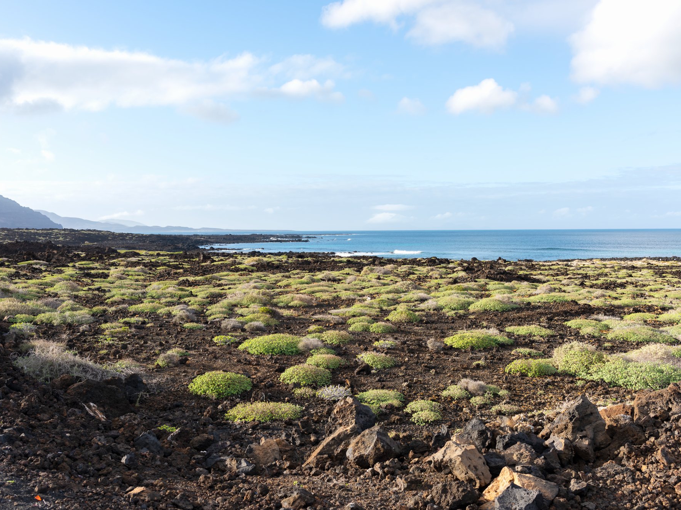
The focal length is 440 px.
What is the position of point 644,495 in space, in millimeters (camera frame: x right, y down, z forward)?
(4517, 3589, 6698)

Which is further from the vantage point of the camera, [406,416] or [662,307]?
[662,307]

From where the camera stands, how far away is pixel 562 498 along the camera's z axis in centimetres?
660

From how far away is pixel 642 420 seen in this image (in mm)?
8388

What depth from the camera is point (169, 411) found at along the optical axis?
1143 centimetres

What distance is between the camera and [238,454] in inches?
359

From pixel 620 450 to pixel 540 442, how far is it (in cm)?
128

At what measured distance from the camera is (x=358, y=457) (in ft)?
27.4

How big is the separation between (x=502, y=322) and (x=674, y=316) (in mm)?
8697

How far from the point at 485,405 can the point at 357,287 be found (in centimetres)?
2617

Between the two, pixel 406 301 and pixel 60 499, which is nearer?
pixel 60 499

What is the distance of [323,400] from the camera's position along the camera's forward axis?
12583 mm

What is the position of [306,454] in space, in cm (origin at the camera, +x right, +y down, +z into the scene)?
(-72, 422, 933)

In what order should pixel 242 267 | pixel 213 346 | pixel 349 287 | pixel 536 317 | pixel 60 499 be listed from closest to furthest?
pixel 60 499
pixel 213 346
pixel 536 317
pixel 349 287
pixel 242 267

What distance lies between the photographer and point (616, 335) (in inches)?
782

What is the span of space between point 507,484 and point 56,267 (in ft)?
167

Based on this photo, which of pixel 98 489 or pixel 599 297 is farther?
pixel 599 297

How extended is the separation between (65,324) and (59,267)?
3078 centimetres

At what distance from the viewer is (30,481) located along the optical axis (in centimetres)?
628

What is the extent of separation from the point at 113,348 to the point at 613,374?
1761 cm

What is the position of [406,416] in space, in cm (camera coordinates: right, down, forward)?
(167, 416, 1135)

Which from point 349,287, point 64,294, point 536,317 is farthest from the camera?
point 349,287

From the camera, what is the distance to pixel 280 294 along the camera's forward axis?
33766mm
